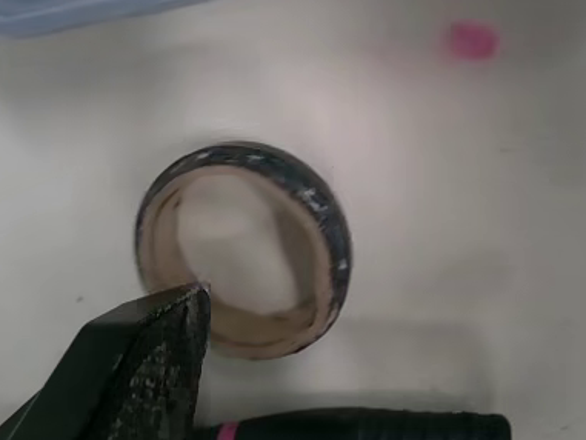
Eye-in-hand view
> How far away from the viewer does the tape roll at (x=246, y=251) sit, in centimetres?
12.2 cm
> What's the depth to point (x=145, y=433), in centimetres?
7.5 cm
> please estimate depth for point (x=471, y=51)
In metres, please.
0.100 m
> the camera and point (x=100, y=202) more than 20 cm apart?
Nope
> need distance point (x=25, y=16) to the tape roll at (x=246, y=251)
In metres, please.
0.055 m
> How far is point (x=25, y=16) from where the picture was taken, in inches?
3.8 in
